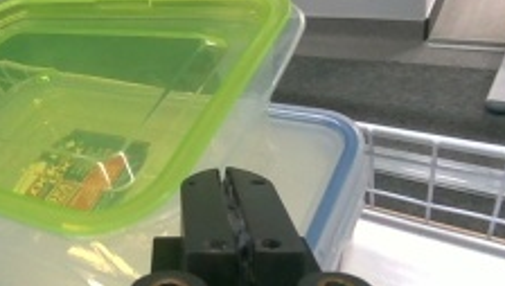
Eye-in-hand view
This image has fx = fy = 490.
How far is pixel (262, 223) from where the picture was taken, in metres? Pixel (262, 223) sits about 0.088 m away.
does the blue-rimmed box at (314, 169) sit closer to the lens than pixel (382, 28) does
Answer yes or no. Yes
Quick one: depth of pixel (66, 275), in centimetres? 16.7 cm or so.
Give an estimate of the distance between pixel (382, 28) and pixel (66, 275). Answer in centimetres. 183.1 cm or so.
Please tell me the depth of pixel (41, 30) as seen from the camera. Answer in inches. Around 8.8 in.
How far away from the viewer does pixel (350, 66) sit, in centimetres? The camera is 175.0 cm from pixel (350, 66).
